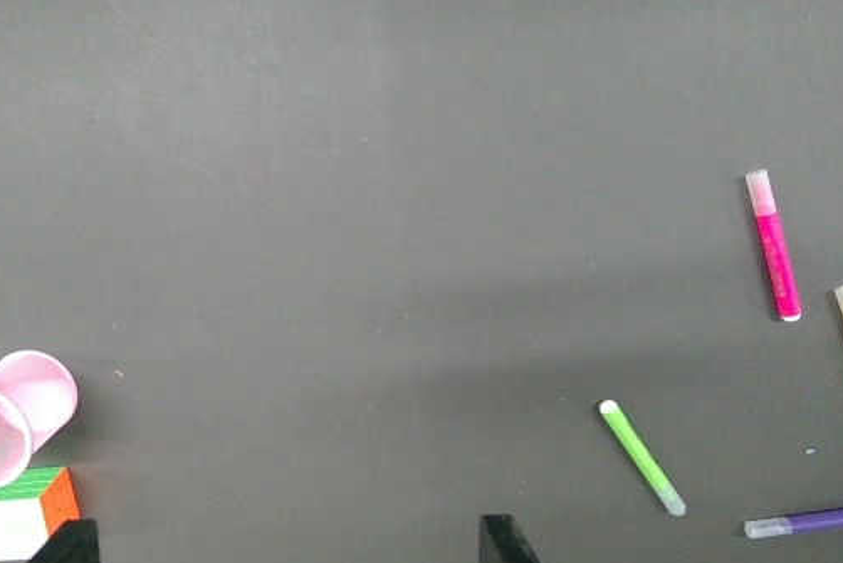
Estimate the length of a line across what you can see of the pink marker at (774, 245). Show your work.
Real size ~ 12.9 cm
Edge pixels: (757, 172), (792, 319)
Size in pixels = sqrt((792 - 757)**2 + (319 - 172)**2) = 151 px
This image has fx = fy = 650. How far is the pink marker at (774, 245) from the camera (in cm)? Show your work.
Distance = focal length * real size / size in pixels = 650 * 12.9 / 151 = 55.5 cm
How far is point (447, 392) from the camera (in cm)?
58.3
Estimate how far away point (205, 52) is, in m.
0.519
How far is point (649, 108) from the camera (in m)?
0.514
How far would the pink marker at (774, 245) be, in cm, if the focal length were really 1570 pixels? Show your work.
Distance = focal length * real size / size in pixels = 1570 * 12.9 / 151 = 134.1 cm
